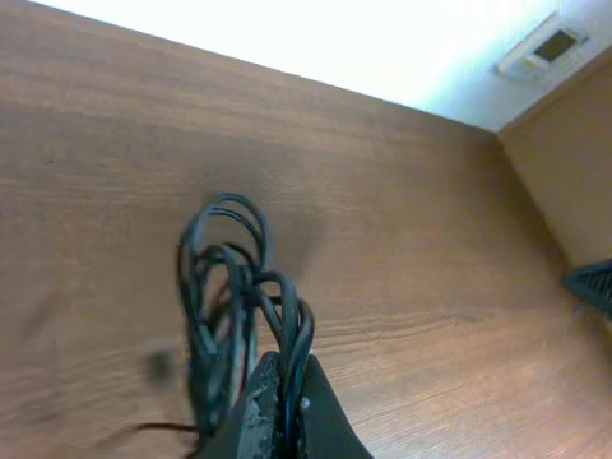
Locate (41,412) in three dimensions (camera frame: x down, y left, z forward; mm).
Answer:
(123, 177, 272)

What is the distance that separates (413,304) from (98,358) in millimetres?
369

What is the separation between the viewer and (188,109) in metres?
0.482

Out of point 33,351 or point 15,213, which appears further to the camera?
point 15,213

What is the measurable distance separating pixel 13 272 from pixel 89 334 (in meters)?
0.072

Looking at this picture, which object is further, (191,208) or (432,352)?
(432,352)

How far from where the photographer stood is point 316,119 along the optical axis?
617mm

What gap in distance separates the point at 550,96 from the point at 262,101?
70.3cm

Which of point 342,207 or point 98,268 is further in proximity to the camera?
point 342,207

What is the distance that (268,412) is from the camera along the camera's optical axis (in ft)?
0.220

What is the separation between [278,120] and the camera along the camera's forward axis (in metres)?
0.565

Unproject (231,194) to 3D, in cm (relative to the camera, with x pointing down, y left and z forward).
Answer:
(-3.9, 8.2, 45.4)

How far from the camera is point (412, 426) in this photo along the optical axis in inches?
17.21

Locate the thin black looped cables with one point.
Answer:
(232, 281)

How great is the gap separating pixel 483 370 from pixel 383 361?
0.177m

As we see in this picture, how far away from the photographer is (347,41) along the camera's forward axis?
61.6cm

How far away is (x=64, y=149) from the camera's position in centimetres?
37.3

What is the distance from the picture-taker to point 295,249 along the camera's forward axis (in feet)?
1.534
